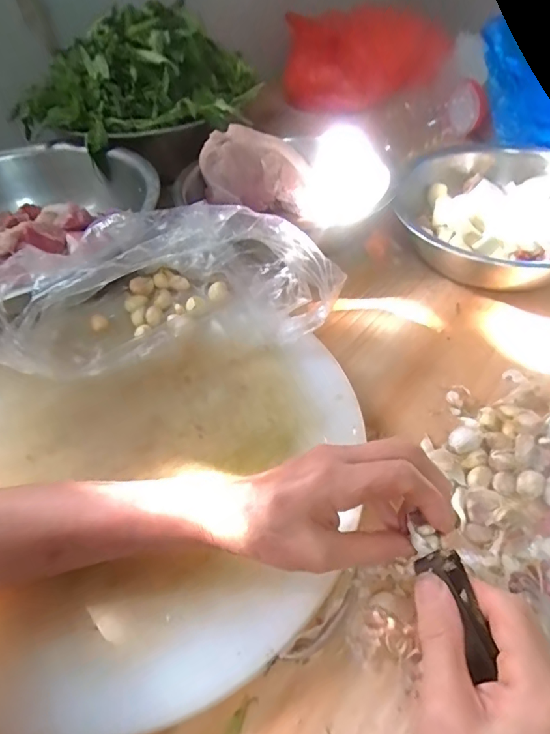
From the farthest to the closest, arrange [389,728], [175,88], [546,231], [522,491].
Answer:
[175,88], [546,231], [522,491], [389,728]

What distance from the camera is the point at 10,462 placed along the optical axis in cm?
42.4

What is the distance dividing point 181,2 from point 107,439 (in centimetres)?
59.5

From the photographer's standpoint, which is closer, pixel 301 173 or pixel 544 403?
pixel 544 403

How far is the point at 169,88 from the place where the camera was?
656mm

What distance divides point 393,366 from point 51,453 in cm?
34.3

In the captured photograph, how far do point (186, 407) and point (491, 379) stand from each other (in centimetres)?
30.8

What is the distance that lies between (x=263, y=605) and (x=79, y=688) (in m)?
0.131

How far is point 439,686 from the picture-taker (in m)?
0.220

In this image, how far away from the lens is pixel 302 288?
0.505 meters

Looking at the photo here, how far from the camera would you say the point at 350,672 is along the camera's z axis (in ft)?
1.062

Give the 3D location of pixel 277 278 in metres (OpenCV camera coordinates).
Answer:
(0.003, -0.094, 0.499)

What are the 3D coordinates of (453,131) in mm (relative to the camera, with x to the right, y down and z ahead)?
(290, -384, 762)

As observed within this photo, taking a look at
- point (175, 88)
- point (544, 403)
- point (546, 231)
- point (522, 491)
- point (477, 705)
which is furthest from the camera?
point (175, 88)

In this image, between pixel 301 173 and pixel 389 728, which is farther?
pixel 301 173

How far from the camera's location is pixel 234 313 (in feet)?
1.626

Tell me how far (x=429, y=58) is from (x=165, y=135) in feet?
2.000

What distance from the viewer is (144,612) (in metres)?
0.334

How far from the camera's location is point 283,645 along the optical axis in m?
0.321

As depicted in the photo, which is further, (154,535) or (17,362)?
(17,362)

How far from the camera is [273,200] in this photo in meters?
0.689

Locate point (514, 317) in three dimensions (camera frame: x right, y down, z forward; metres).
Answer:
(0.274, -0.057, 0.535)

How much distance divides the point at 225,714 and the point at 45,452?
0.847 feet
